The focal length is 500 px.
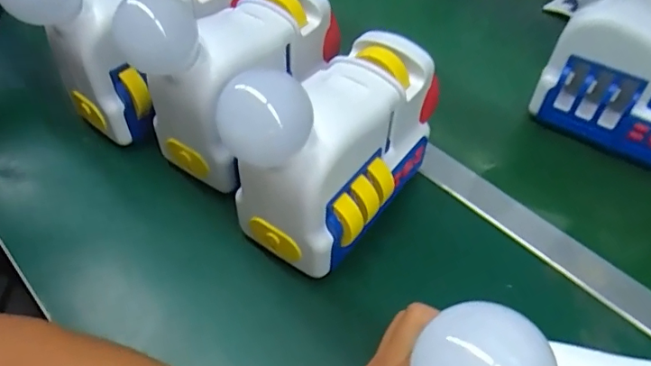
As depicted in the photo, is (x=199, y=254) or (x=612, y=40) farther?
(x=199, y=254)

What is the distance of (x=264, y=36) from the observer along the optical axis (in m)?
0.45

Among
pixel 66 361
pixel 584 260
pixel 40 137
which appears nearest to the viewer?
pixel 66 361

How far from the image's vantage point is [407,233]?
54.0 cm

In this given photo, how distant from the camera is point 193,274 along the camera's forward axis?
59.5cm

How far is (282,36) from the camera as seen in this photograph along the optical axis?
18.12 inches

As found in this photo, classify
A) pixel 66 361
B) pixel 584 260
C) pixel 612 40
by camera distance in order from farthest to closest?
pixel 612 40, pixel 584 260, pixel 66 361

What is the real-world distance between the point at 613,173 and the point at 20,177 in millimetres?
651

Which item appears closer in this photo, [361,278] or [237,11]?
[237,11]

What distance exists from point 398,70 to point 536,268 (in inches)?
8.97

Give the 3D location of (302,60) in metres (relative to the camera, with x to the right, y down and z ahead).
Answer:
(-0.022, -0.118, 0.488)

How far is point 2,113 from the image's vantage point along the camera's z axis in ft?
1.93

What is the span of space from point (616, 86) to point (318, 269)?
0.36 metres

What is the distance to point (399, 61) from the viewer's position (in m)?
0.44

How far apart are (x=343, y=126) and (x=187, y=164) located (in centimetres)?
18.5

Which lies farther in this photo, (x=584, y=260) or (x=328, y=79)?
(x=584, y=260)

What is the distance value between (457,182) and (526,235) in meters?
0.08

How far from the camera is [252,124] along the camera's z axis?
31.7 cm

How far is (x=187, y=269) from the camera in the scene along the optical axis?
59.5 centimetres

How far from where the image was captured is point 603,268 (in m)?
0.45

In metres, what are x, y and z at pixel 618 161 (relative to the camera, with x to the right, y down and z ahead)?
(0.321, -0.023, 0.553)

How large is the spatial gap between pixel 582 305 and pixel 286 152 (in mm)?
314

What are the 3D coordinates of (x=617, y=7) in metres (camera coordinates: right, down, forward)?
(0.285, -0.172, 0.493)
